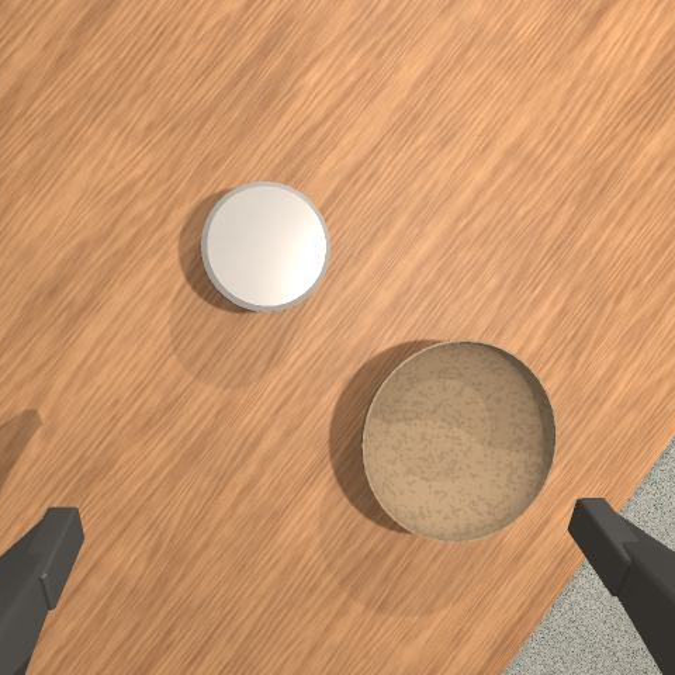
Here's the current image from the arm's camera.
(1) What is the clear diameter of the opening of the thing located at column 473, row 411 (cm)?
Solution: 14 cm
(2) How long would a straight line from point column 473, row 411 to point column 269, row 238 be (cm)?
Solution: 20 cm
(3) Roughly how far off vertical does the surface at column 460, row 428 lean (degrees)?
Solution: 90 deg
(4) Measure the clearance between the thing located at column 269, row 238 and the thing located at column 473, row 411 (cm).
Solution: 8 cm
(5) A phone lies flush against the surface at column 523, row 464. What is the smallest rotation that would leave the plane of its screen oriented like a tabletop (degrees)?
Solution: 49 deg
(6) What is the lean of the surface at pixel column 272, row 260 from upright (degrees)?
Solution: 90 deg
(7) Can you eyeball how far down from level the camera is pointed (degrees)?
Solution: 77 deg
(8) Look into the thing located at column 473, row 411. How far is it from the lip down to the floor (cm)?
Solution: 4 cm
